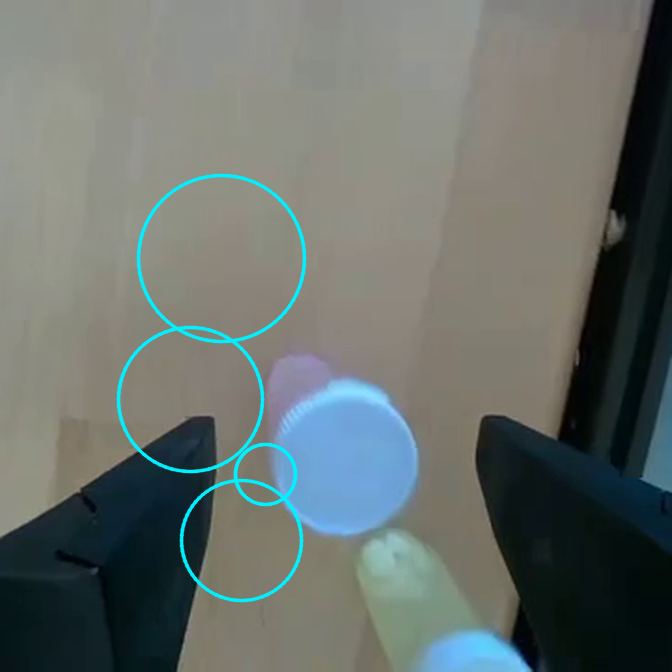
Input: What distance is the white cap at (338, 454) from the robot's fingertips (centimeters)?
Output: 0.3
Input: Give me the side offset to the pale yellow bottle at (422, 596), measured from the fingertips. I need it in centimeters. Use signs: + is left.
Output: -2.2
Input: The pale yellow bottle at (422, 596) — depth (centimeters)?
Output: 14.3
